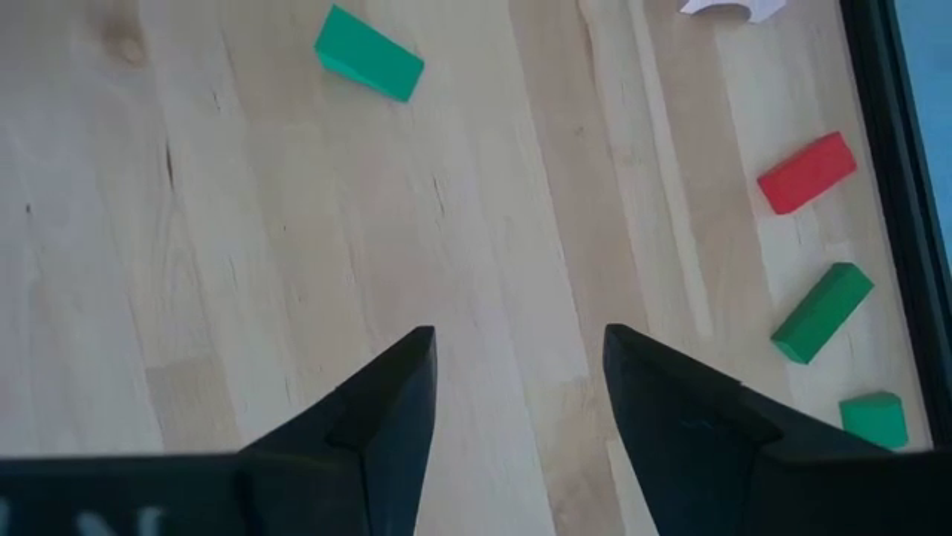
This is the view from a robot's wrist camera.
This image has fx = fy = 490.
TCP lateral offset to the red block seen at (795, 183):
Right: 21 cm.
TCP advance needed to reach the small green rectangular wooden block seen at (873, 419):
18 cm.
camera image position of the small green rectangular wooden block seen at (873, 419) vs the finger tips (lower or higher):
Lower.
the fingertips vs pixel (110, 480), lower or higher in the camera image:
Higher.
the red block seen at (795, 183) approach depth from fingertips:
23 cm.
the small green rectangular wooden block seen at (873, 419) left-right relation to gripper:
Right.
